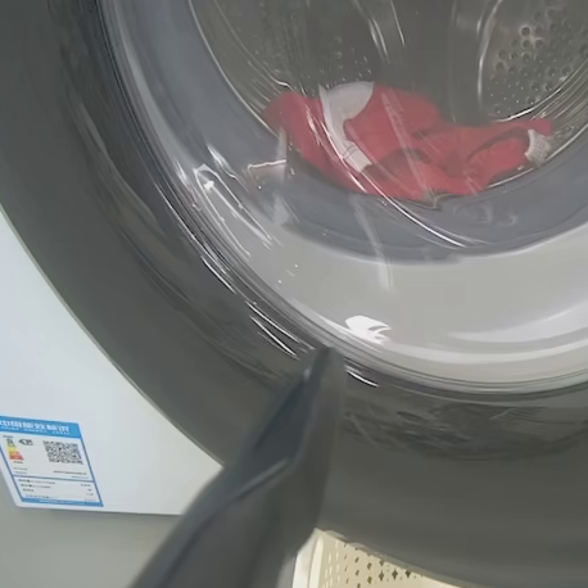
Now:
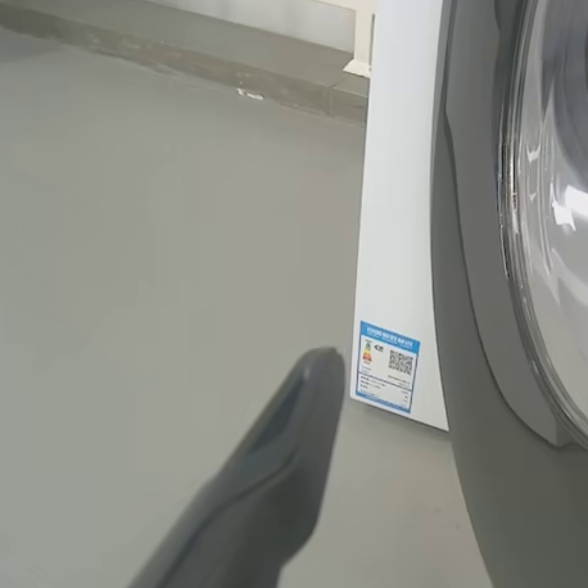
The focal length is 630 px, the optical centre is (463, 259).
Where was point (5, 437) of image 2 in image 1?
out of view
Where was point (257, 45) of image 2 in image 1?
out of view
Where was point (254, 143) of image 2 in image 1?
out of view
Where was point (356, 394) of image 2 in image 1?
[22, 501]
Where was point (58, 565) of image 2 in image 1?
out of view
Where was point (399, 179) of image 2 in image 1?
out of view
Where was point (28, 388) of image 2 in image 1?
out of view
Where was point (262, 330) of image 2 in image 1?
out of view
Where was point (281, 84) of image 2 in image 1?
out of view
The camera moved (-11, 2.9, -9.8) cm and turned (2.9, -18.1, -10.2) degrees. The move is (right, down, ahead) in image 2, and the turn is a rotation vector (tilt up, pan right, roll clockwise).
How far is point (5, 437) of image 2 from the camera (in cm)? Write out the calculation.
In image 1: out of view, so can't triangulate
Depth ~ 63.8 cm
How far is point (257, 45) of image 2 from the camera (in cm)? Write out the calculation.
In image 1: out of view, so can't triangulate
Depth ~ 131.8 cm
